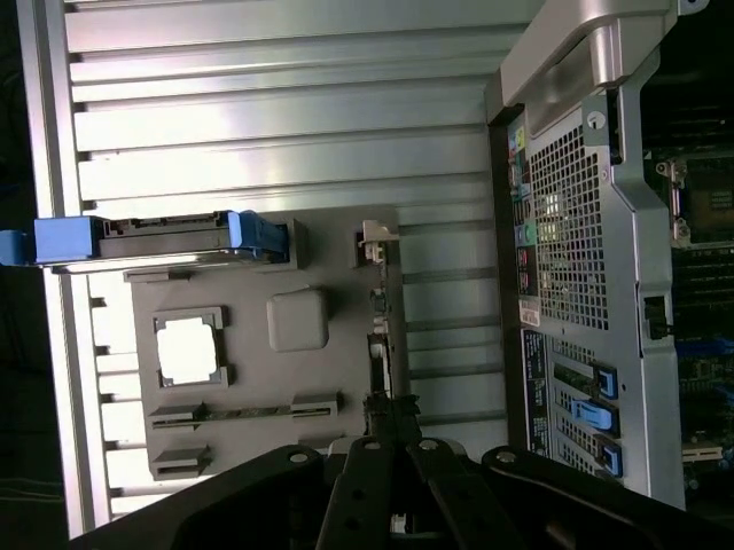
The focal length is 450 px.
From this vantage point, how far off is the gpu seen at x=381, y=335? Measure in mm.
I'd estimate 300 millimetres.
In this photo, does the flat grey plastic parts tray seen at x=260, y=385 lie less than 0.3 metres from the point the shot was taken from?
no
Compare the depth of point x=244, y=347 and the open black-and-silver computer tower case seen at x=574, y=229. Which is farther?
It would be point x=244, y=347.
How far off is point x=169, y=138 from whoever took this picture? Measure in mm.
Depth: 367 millimetres.
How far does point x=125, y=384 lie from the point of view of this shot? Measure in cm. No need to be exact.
Point x=125, y=384 sits about 37 centimetres away.
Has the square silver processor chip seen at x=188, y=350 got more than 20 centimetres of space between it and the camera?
yes
